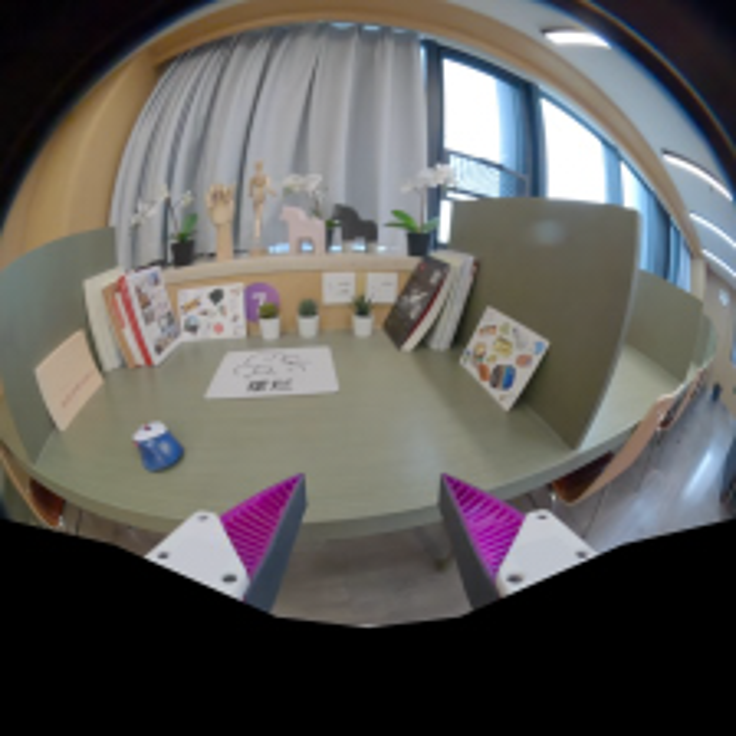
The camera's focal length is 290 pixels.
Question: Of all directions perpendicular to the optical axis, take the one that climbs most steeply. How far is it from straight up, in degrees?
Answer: 27 degrees

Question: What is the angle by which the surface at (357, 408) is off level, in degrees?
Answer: 0 degrees

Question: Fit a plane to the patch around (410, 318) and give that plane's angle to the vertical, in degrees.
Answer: 25 degrees

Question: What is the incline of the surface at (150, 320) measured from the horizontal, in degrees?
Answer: 78 degrees

